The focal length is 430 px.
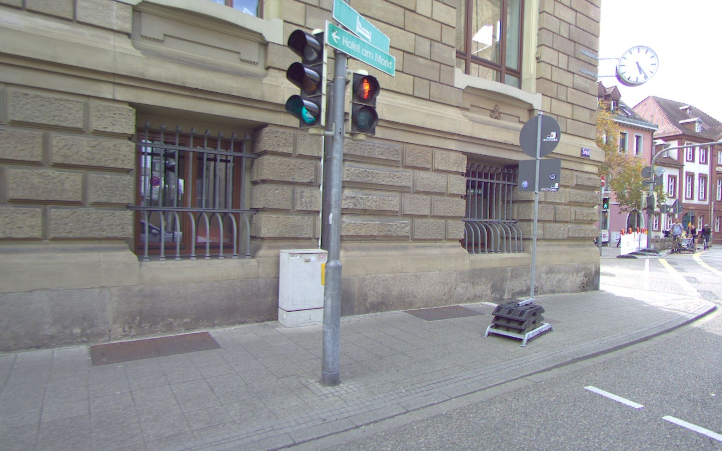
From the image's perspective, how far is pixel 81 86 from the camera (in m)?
4.75

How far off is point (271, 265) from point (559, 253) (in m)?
6.70

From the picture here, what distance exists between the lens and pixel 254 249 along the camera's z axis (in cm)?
586

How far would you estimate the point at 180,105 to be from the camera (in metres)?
5.33

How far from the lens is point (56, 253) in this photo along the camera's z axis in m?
4.62

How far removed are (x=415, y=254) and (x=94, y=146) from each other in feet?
15.5

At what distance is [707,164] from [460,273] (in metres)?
54.1

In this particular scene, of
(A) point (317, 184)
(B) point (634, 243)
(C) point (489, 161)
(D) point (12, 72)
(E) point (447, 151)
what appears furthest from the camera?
(B) point (634, 243)

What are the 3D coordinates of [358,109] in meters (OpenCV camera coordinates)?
(-0.02, -1.03, 3.94)

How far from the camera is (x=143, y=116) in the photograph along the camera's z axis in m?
5.35

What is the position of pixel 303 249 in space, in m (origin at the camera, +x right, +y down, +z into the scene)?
(-0.78, 0.32, 5.78)

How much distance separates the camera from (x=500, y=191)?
31.3ft

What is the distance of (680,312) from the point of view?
25.4 ft

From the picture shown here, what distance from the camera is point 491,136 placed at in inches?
319

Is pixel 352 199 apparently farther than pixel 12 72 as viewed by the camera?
Yes

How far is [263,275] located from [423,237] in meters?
2.89

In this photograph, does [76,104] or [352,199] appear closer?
[76,104]

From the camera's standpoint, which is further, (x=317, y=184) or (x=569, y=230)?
(x=569, y=230)

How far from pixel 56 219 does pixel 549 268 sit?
8.80m

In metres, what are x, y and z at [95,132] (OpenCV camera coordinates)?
(-3.03, -1.03, 4.88)

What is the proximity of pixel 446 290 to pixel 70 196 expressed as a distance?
224 inches

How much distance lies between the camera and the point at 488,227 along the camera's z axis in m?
8.42

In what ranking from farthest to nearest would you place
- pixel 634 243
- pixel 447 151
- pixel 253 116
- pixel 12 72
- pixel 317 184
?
1. pixel 634 243
2. pixel 447 151
3. pixel 317 184
4. pixel 253 116
5. pixel 12 72
